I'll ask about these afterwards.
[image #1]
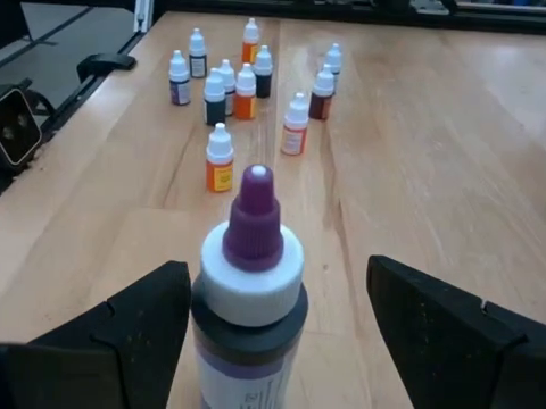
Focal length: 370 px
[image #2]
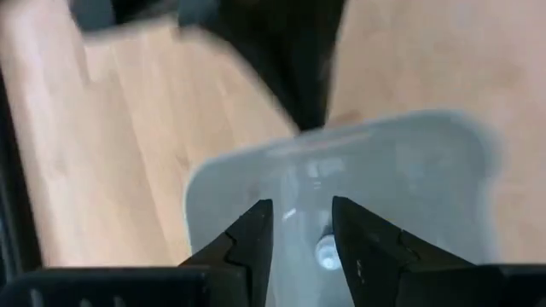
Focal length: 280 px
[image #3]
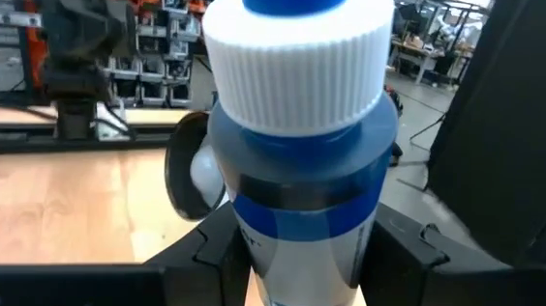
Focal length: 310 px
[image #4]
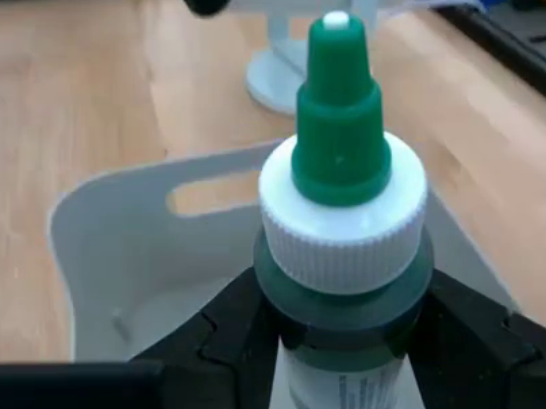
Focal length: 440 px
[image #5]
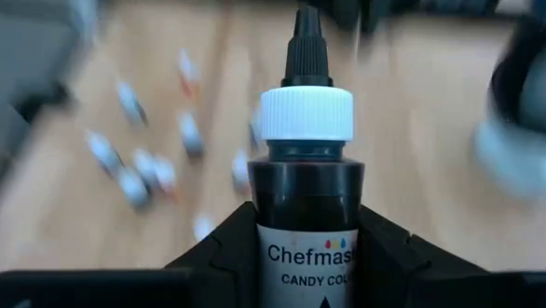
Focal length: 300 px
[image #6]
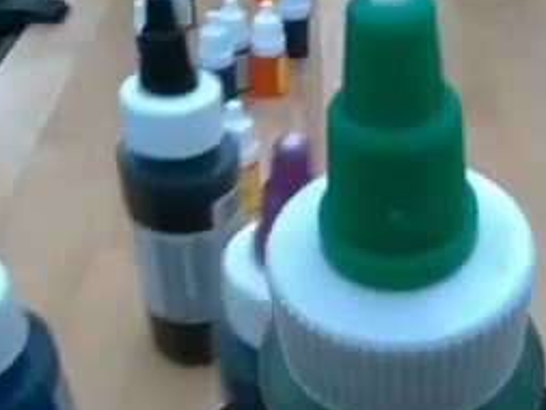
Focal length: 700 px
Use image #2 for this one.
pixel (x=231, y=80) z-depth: 22.7 cm
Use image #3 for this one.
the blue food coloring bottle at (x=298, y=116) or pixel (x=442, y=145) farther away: pixel (x=442, y=145)
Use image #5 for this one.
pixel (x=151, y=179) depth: 27.6 cm
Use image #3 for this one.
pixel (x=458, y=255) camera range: 6.3 cm
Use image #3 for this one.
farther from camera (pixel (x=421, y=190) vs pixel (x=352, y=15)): pixel (x=421, y=190)
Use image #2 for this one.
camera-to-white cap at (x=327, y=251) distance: 19.5 cm
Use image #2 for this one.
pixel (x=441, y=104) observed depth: 17.6 cm
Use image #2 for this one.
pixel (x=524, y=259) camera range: 16.0 cm
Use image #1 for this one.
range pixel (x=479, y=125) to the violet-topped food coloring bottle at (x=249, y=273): 35.5 cm
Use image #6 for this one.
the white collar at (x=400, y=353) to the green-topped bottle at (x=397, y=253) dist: 1.0 cm
